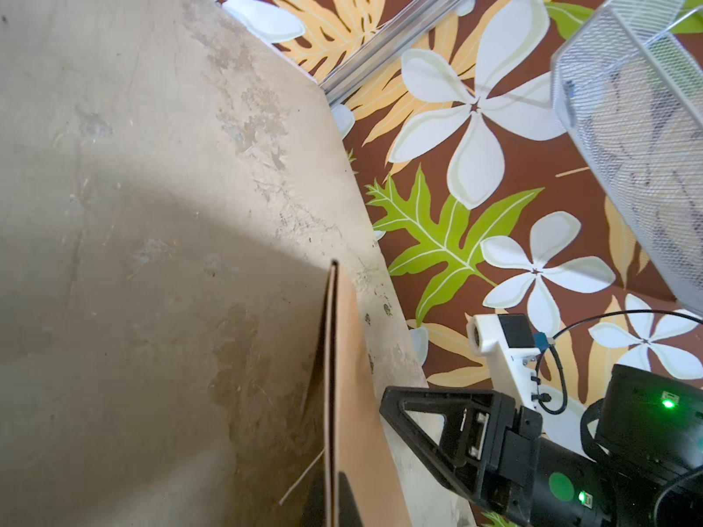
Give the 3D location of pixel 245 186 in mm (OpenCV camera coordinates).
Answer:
(-87, -59, 235)

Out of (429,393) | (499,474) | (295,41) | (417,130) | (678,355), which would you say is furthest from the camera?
(417,130)

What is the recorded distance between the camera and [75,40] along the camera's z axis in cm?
15.3

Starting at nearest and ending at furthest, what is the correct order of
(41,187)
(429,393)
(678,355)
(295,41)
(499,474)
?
(41,187)
(499,474)
(429,393)
(678,355)
(295,41)

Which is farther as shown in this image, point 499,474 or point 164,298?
point 499,474

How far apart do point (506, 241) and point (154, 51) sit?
0.43 metres

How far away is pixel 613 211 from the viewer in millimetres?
360

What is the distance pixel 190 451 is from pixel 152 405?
0.03 metres

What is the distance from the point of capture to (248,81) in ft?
0.96

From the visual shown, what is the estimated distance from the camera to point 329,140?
0.42 metres

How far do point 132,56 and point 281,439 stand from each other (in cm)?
25.0

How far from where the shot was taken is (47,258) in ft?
0.38

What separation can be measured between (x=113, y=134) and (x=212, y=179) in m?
0.06

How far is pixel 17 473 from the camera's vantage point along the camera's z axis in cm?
9.2

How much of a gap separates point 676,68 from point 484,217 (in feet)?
0.73

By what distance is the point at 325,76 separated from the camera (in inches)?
19.03

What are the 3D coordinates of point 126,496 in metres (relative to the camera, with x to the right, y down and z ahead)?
(-0.090, 0.087, 0.113)

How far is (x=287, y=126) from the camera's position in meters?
0.33

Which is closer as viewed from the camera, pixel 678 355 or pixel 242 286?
pixel 242 286

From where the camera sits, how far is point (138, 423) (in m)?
0.12

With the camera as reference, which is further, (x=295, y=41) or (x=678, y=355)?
(x=295, y=41)

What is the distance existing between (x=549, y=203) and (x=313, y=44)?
381mm

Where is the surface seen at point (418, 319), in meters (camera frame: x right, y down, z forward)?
(0.107, 0.084, 0.483)
